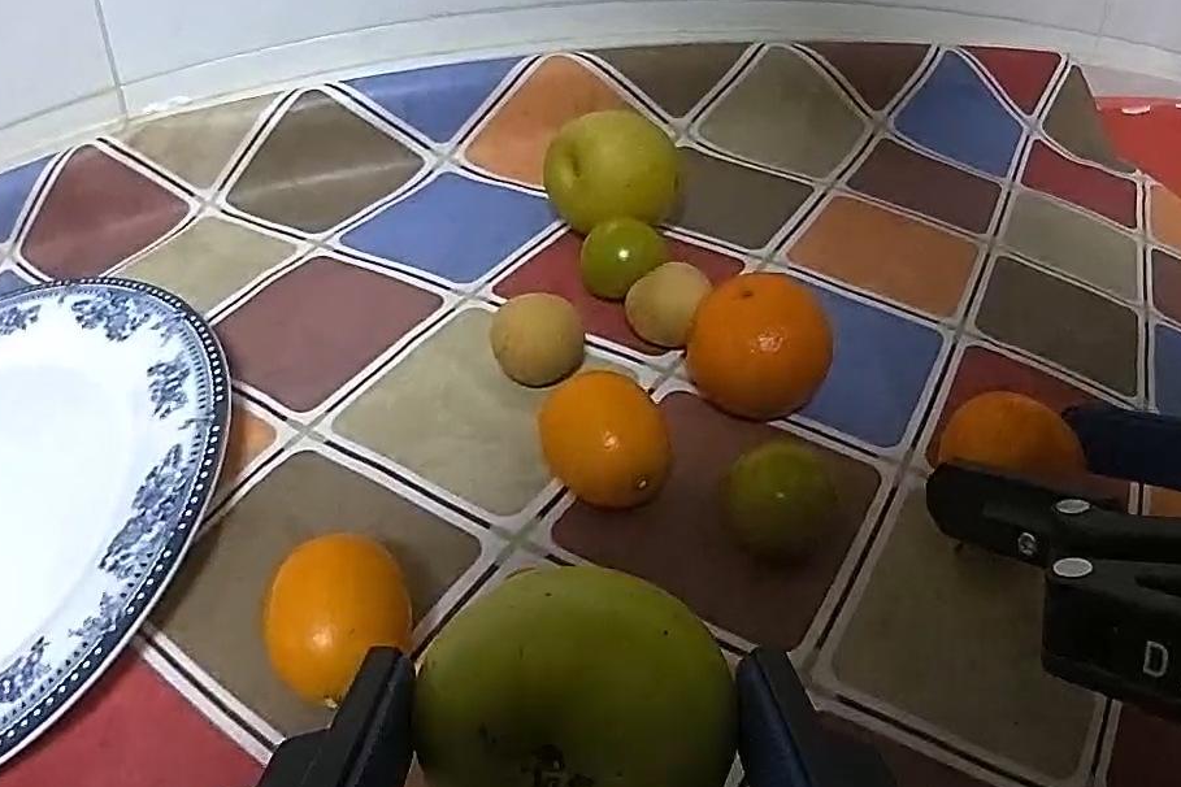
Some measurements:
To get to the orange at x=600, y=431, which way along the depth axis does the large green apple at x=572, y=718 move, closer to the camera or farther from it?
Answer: farther
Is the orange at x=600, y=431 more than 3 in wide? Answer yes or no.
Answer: no
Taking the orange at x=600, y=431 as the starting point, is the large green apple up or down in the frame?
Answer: down
